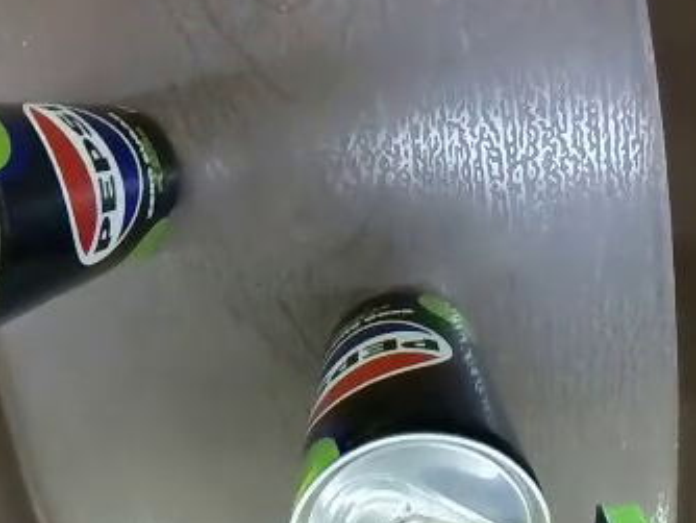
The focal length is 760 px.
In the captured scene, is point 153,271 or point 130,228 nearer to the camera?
point 130,228

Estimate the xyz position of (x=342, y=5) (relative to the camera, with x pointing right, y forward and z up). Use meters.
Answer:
(-0.002, 0.233, 0.082)

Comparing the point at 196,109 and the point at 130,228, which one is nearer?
the point at 130,228

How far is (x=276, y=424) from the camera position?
0.857ft

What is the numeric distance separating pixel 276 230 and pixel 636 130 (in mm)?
124

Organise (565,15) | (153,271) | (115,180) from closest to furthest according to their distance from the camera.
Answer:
(115,180), (565,15), (153,271)

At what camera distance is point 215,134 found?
24.3cm

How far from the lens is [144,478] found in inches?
10.60

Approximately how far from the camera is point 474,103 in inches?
9.33

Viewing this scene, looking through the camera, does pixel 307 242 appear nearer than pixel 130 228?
No

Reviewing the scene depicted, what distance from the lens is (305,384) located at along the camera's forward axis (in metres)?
0.258

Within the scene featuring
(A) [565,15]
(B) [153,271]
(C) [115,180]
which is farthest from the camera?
(B) [153,271]

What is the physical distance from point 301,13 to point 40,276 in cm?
12.5

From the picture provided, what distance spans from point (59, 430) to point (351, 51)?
174 millimetres

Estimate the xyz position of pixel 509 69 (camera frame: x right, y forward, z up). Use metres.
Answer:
(0.052, 0.234, 0.062)

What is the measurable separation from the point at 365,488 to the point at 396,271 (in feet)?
0.410

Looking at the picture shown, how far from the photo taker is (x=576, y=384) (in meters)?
0.252

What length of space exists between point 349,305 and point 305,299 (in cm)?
1.5

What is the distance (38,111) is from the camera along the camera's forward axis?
0.564 feet

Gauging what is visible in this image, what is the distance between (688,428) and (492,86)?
14.0 centimetres

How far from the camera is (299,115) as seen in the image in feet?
0.790

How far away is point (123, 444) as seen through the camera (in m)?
0.267

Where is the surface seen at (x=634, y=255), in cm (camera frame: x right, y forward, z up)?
(9.7, 24.3, 0.3)
